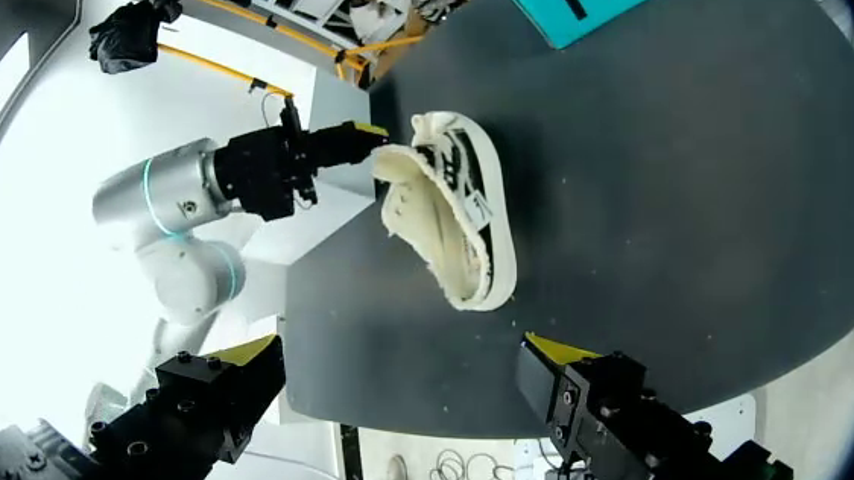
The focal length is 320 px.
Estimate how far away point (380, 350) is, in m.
0.454
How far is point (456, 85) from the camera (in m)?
0.463
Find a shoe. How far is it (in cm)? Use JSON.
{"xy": [433, 170], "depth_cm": 30.7}
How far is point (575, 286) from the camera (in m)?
0.268
